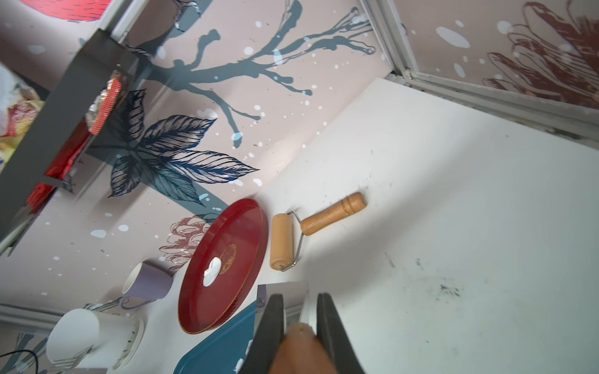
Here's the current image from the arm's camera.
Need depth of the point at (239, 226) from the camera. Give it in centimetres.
56.9 cm.
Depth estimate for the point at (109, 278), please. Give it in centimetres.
65.3 cm.
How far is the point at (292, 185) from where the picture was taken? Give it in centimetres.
51.0 cm.
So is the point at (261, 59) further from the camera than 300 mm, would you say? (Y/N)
Y.
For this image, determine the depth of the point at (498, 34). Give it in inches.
11.4 in.
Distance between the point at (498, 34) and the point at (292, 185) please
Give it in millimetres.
415 mm.
